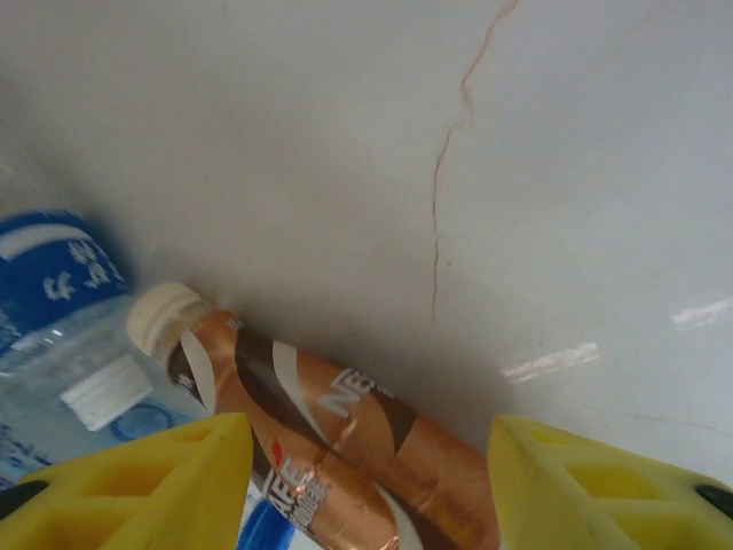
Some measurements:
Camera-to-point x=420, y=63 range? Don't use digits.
fifteen centimetres
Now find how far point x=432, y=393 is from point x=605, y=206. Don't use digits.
ten centimetres
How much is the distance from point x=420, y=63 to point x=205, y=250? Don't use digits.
twelve centimetres
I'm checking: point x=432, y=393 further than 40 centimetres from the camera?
no
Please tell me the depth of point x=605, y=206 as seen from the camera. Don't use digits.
fifteen centimetres
